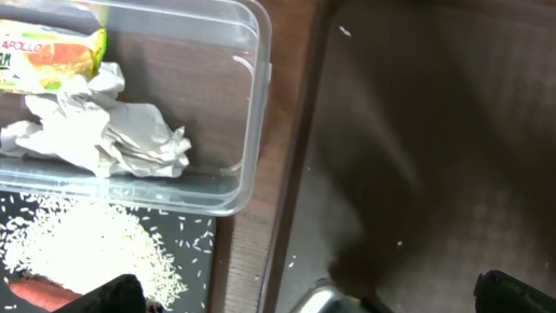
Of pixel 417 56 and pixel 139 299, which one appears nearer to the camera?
pixel 139 299

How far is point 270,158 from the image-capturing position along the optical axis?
312 mm

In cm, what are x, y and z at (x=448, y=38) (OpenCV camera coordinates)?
(14.9, -10.3, 29.6)

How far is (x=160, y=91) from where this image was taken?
31.4 cm

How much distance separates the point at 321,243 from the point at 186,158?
0.138 meters

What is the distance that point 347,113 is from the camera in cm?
30.5

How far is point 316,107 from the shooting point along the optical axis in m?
0.307

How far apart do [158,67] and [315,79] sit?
137mm

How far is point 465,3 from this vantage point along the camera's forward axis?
292 millimetres

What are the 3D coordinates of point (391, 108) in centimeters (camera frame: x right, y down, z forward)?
(10.0, -4.2, 30.2)

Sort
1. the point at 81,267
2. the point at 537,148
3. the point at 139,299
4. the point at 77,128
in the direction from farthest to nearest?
the point at 81,267 > the point at 537,148 > the point at 77,128 > the point at 139,299

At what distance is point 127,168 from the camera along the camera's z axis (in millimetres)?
280

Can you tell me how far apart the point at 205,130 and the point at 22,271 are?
0.209 metres

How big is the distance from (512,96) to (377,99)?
0.394 ft

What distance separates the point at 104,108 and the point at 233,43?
0.379 feet

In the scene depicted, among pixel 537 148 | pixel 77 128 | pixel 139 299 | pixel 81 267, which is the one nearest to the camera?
pixel 139 299

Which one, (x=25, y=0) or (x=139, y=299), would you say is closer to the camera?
(x=139, y=299)

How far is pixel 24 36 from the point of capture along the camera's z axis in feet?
0.989

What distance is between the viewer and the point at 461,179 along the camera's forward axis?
0.299 metres

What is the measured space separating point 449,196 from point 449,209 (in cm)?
1.2

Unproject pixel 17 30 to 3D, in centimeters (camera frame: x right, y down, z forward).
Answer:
(-20.9, -10.1, 30.3)

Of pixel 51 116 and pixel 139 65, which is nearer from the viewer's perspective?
pixel 51 116

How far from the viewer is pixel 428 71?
298 millimetres
